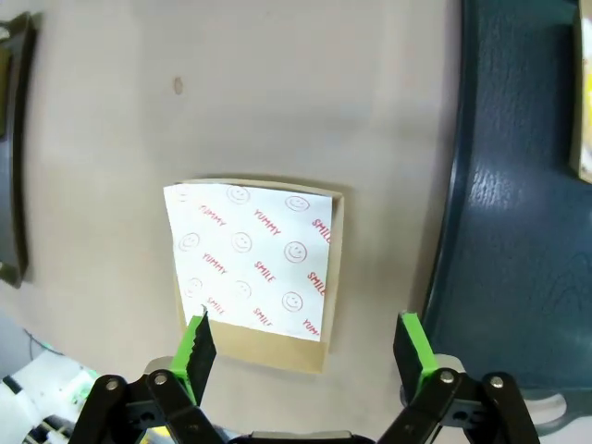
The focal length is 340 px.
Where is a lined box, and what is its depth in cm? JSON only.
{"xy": [335, 268], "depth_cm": 26.0}
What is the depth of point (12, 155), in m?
0.31
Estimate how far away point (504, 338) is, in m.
0.23
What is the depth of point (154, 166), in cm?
28.2
